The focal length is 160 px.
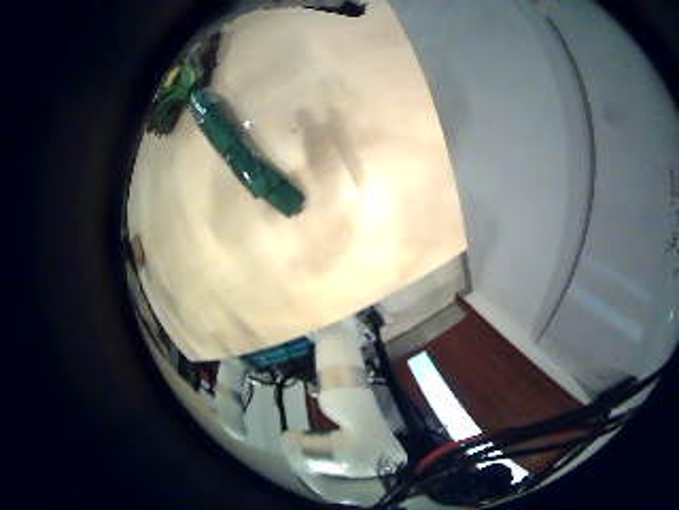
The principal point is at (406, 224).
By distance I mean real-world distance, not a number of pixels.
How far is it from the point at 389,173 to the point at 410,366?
167.7cm

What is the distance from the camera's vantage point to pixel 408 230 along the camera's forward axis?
0.277 metres

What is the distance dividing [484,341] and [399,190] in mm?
1523

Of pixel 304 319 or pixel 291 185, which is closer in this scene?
pixel 291 185

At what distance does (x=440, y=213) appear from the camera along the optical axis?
0.970ft

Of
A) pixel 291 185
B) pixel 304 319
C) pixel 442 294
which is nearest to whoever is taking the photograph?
pixel 291 185

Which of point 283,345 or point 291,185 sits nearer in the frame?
point 291,185

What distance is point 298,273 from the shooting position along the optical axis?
21.9 cm

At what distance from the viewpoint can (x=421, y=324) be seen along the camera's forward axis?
153.4 centimetres

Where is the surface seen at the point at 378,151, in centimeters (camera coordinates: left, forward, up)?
(4.3, 22.2, 10.8)

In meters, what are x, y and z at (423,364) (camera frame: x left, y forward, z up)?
(-0.145, 1.147, -1.270)

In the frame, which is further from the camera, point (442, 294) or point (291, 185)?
point (442, 294)

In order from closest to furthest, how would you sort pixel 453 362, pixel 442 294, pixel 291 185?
pixel 291 185, pixel 453 362, pixel 442 294

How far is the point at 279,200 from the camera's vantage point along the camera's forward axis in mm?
160

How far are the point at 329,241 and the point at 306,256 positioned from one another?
1.77 inches

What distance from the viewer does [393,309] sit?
4.389ft

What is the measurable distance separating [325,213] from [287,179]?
0.071 metres

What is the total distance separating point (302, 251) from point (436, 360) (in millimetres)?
1530

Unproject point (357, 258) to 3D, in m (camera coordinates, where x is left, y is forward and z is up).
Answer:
(0.082, 0.253, -0.055)

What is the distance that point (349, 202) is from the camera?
22.5 centimetres

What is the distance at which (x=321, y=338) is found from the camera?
0.933ft

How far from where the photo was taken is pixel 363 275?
0.873 ft
